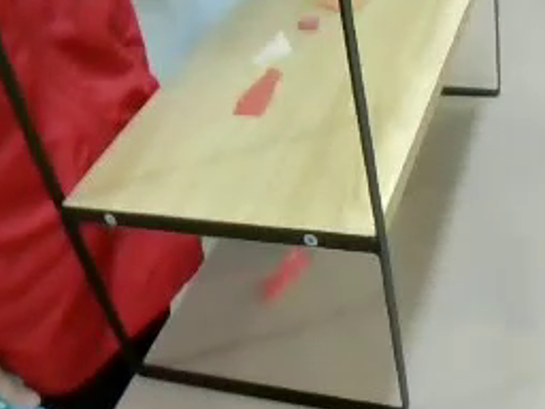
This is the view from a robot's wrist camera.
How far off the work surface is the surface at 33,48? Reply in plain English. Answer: Its height is 0.169 meters.
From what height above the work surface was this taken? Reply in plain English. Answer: The camera is at 0.419 meters.
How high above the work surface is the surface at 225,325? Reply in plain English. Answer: It's 0.000 meters up.
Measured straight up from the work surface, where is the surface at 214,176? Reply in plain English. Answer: It's 0.162 meters up.
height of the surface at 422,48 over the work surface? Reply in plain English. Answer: It's 0.162 meters up.
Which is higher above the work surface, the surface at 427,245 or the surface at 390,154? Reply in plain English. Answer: It's the surface at 390,154.
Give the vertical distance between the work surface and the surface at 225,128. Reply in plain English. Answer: It's 0.162 meters up.
